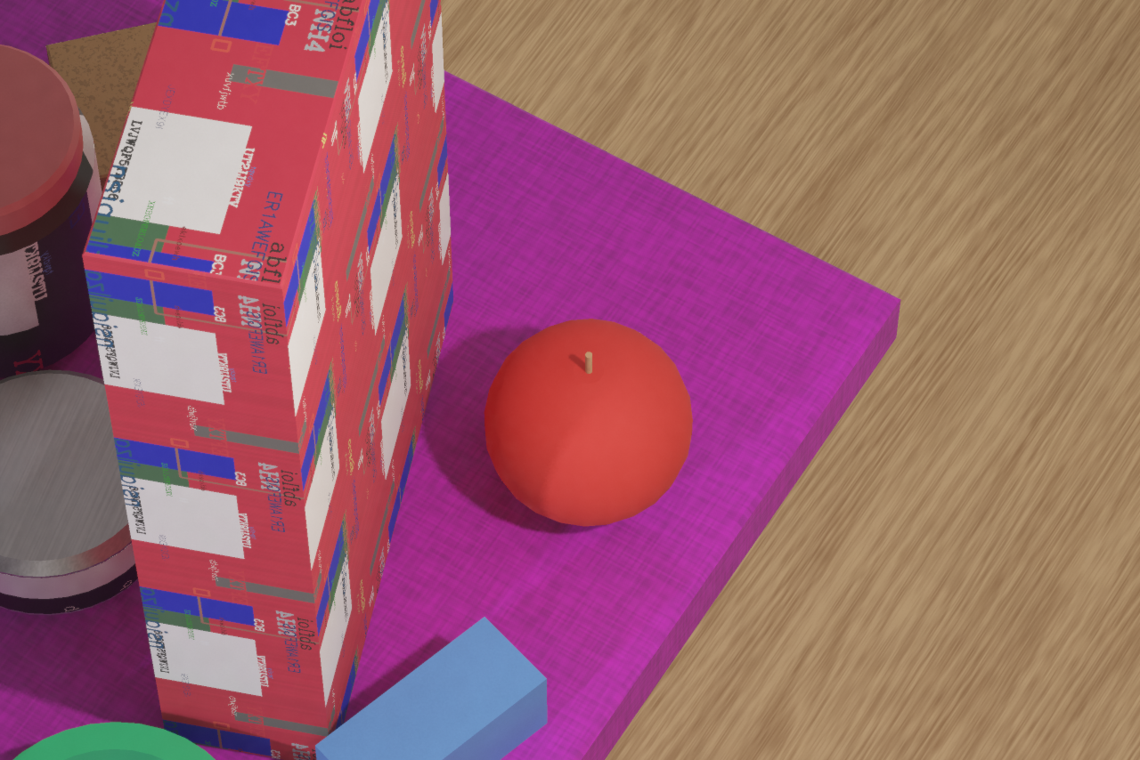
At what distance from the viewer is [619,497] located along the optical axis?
146.5cm

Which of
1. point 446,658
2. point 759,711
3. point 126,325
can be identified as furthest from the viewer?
point 759,711

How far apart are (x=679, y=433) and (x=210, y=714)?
189 millimetres

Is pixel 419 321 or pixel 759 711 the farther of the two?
pixel 759 711

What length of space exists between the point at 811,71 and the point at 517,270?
1.17 m

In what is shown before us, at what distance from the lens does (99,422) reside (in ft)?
4.88

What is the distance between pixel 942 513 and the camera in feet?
8.32

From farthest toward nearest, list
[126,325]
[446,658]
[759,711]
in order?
[759,711]
[446,658]
[126,325]

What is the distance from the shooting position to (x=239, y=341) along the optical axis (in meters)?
1.23

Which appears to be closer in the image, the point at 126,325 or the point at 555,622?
the point at 126,325

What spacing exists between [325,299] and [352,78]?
6.9 centimetres

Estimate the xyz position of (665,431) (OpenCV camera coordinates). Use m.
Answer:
(0.033, 0.018, 1.464)

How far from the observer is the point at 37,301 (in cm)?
150.0

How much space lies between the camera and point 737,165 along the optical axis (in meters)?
2.67

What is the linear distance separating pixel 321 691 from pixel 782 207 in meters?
1.29

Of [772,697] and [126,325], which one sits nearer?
[126,325]

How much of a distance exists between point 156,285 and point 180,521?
0.13 m

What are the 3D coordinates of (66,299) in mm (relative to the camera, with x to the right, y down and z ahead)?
(-180, -29, 1511)

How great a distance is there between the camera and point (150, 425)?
128.2 centimetres

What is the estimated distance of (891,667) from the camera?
248.0 cm

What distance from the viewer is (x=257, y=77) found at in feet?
4.08

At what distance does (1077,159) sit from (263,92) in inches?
58.93

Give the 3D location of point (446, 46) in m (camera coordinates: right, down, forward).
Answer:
(-0.080, -0.215, 2.726)
